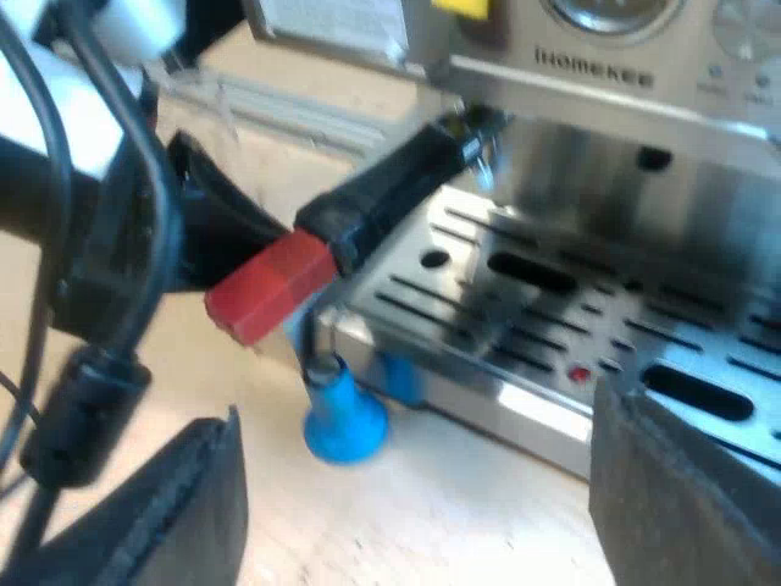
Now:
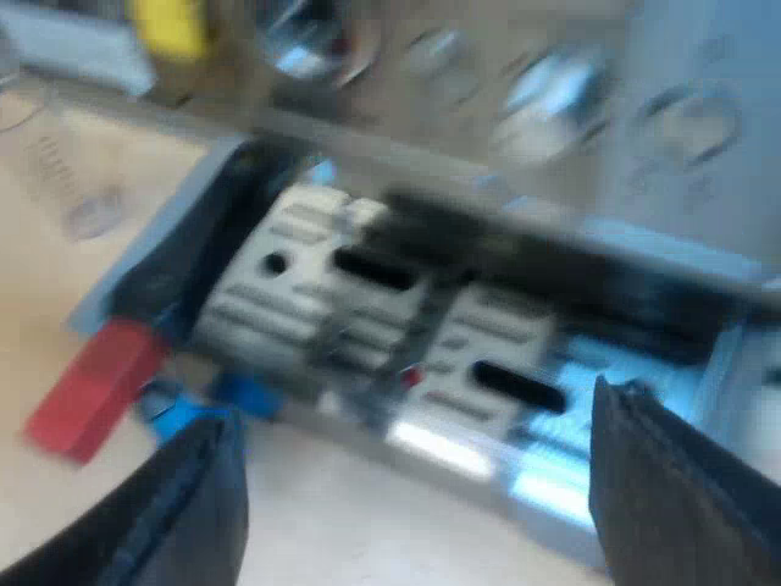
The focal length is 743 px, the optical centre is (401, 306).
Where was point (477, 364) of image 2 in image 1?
[652, 368]
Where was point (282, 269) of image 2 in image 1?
[439, 263]
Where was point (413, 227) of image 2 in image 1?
[574, 232]
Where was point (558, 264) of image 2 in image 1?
[732, 278]
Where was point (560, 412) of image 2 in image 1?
[737, 420]
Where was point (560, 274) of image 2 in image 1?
[735, 287]
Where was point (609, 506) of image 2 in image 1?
on the gripper
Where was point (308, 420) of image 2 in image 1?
[461, 409]
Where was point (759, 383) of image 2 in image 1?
out of view
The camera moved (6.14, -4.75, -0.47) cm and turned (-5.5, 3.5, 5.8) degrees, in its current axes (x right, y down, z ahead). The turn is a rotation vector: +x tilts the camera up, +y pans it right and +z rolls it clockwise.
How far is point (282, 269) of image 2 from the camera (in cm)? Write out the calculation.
Same point in image 1: (439, 263)
Lens distortion: small
Corrected for the turn = (439, 263) rotated by (5.5, -3.5, -5.8) degrees = (386, 190)
Disparity in x = 386 - 282 = 104 px
Pixels from centre = 386 - 401 = -15 px
Depth = (focal length × move right - pixels from centre × move ahead) / disparity = (743 × 6.14 - (-15) × (-0.47)) / 104 = (4562.02 - 7.05) / 104 = 4554.97 / 104 = 43.8 cm
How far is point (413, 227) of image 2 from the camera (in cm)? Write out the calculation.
Same point in image 1: (574, 232)
Lens distortion: small
Corrected for the turn = (574, 232) rotated by (5.5, -3.5, -5.8) degrees = (517, 145)
Disparity in x = 517 - 413 = 104 px
Pixels from centre = 517 - 401 = 116 px
Depth = (focal length × move right - pixels from centre × move ahead) / disparity = (743 × 6.14 - 116 × (-0.47)) / 104 = (4562.02 - (-54.52)) / 104 = 4616.54 / 104 = 44.4 cm
